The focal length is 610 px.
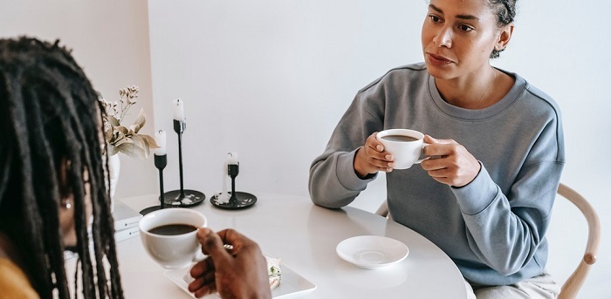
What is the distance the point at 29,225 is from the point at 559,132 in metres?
1.21

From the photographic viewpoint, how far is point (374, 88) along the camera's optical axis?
5.47ft

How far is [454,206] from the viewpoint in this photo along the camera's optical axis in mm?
1503

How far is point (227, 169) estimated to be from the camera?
5.31 feet

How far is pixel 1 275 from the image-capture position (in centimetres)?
68

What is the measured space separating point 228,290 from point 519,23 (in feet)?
5.26

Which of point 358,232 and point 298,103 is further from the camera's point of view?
point 298,103

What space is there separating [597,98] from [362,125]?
42.0 inches

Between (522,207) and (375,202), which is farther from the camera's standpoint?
(375,202)

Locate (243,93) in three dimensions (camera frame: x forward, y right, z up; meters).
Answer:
(1.95, -0.20, 0.18)

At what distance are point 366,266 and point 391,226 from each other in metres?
0.27

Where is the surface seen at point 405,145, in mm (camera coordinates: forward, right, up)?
(1256, 206, 9)

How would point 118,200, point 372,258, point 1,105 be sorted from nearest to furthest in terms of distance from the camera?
point 1,105 → point 372,258 → point 118,200

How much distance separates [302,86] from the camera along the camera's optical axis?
1993mm

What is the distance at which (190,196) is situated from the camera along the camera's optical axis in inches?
63.8

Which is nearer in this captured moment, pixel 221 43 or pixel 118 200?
pixel 118 200

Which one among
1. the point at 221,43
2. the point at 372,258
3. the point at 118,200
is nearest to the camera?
the point at 372,258

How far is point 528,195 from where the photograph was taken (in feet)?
4.62

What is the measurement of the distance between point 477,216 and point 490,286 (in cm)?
25

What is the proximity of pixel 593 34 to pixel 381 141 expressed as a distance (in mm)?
1243

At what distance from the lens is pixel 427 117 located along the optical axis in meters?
1.56

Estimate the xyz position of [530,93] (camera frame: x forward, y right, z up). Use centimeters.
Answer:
(148, 55, 14)

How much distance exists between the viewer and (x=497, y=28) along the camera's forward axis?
1.48m
